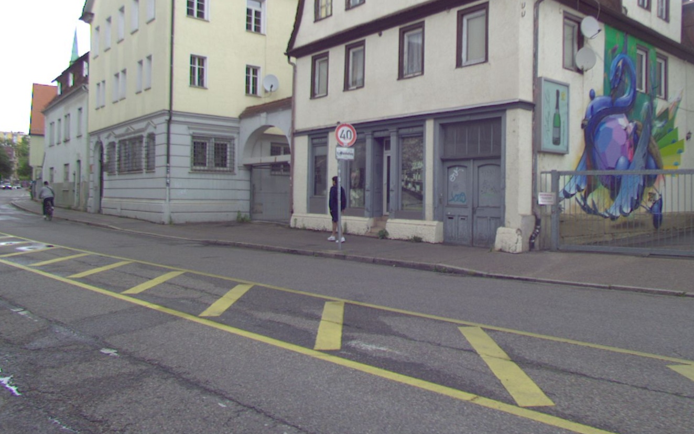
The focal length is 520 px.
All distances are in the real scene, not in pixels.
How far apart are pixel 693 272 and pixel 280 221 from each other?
1565 cm

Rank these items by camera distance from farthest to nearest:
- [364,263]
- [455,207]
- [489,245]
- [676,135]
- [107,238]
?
[676,135]
[107,238]
[455,207]
[489,245]
[364,263]

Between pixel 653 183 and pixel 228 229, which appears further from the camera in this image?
pixel 228 229

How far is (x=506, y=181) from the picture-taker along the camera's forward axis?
12718 mm

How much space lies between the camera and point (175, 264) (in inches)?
406

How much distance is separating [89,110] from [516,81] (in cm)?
2602

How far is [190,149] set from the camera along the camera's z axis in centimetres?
2248

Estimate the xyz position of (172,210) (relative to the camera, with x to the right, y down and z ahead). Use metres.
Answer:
(-7.11, -0.29, 22.03)

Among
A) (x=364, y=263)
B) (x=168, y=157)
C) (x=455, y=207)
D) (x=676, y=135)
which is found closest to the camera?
(x=364, y=263)

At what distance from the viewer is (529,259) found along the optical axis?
11.3m

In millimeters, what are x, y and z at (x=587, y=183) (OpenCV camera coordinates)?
(6828, -927, 14367)

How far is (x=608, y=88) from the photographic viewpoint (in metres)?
15.0

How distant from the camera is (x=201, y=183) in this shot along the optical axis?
22.8m

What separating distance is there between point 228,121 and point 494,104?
543 inches

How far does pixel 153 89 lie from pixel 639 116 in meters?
18.9

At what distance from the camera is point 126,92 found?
25.4 m

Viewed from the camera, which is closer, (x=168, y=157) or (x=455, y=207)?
(x=455, y=207)

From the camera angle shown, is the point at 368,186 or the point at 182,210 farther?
the point at 182,210

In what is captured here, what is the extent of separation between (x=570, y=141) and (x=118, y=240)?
12977mm

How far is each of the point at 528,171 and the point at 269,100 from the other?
581 inches

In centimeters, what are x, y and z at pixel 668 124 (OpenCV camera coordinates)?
(1130, -315, 1748)

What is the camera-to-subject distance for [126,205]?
25.3 metres

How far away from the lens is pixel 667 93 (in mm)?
17603
